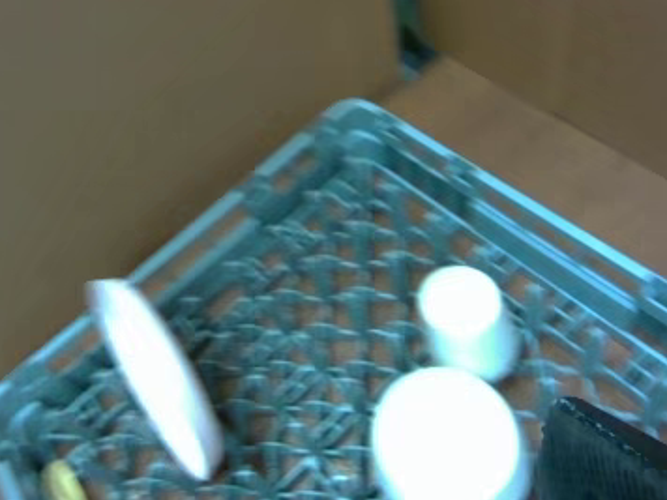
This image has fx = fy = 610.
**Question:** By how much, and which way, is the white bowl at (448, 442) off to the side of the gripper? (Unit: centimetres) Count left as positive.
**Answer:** -14.0

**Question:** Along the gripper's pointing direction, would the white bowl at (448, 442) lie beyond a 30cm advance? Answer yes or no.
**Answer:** No.

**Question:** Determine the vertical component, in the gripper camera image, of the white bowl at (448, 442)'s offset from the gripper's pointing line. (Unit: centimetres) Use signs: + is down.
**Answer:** 26.2

